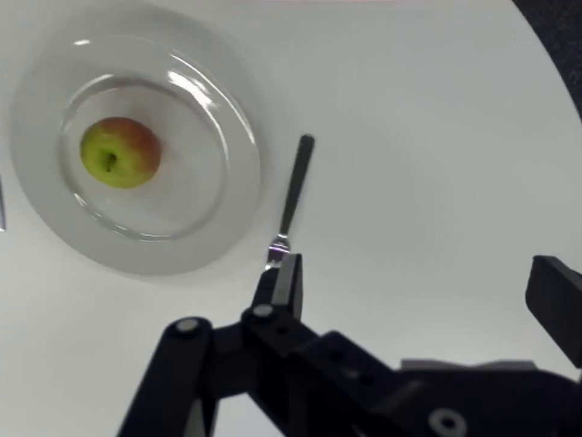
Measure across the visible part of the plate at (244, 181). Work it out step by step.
Real span ≈ 25.0 cm
Opposite edges: (10, 149), (255, 129)
Span in the image = sqrt((255 - 10)^2 + (149 - 129)^2) = 246 px
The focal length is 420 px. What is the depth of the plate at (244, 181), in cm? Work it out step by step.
Depth = focal length * real span / span in the image = 420 * 25.0 / 246 = 42.7 cm
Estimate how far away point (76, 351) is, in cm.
54.6
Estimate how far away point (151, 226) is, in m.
0.476
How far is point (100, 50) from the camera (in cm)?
39.5
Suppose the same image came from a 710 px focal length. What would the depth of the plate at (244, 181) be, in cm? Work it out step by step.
Depth = focal length * real span / span in the image = 710 * 25.0 / 246 = 72.2 cm
